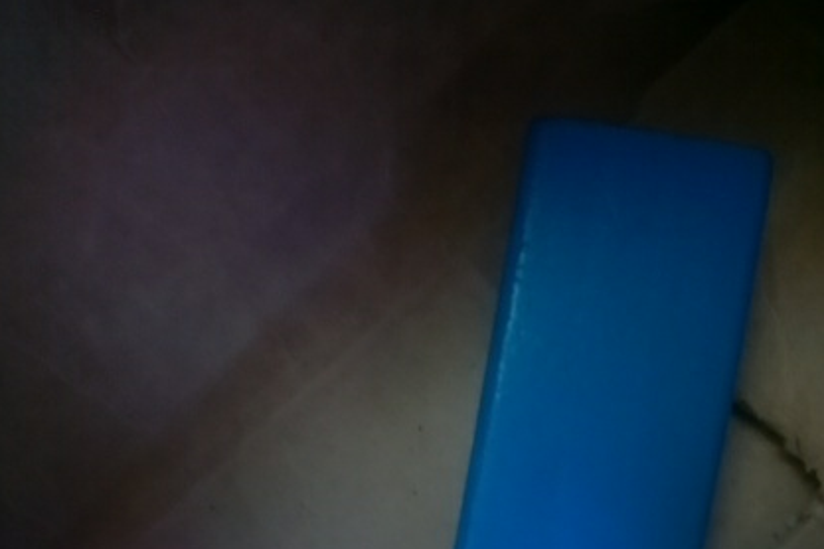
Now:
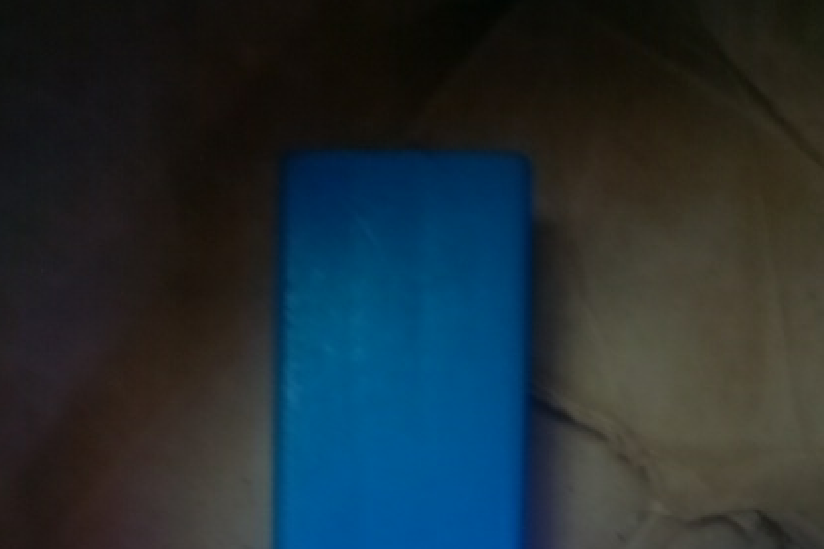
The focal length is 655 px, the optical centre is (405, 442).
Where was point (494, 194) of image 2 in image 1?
[735, 185]
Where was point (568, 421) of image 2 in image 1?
[743, 417]
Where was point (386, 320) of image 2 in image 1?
[612, 291]
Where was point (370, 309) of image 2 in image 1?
[598, 277]
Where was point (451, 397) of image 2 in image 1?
[665, 374]
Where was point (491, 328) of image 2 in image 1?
[713, 314]
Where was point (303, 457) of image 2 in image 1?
[511, 410]
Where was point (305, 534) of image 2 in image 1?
[501, 484]
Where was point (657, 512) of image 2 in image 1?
[816, 517]
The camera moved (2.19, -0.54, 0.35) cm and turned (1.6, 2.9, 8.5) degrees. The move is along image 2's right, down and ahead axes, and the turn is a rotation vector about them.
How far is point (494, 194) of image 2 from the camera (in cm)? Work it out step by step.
In image 1: (735, 185)
Lens distortion: too large to triangulate
Depth by eye ≈ 8.1 cm
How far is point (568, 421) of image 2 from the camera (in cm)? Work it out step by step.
In image 1: (743, 417)
Lens distortion: small
With the camera's turn undone = (743, 417) rotated by (-1.6, -2.9, -8.5) degrees = (696, 390)
Disparity in x = 696 − 568 = 128 px
Pixels from centre = 696 − 405 = 291 px
Depth = (focal length × move right − pixels from centre × move ahead) ÷ disparity = (655 × 2.19 − 291 × 0.35) ÷ 128 = (1434.45 − 101.85) ÷ 128 = 1332.6 ÷ 128 = 10.4 cm
